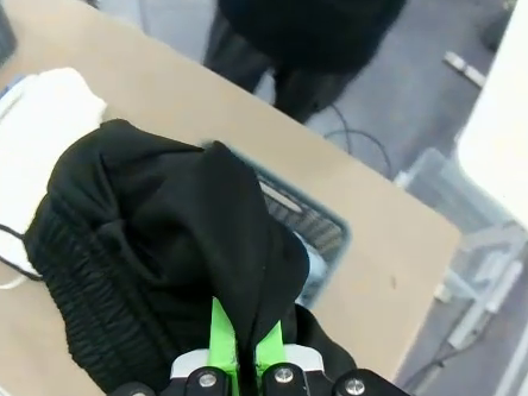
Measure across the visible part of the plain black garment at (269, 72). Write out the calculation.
Real size ~ 31.7 cm
Edges: (208, 44), (335, 102)
Size in the image = sqrt((335 - 208)**2 + (102 - 44)**2) = 140 px
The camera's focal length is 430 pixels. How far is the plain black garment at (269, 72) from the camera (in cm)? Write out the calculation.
Distance = focal length * real size / size in the image = 430 * 31.7 / 140 = 97.4 cm
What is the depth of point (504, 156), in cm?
74.4
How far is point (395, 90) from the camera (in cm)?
177.7
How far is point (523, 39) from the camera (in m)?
0.841
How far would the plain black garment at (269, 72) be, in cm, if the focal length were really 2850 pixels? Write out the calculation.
Distance = focal length * real size / size in the image = 2850 * 31.7 / 140 = 645.3 cm
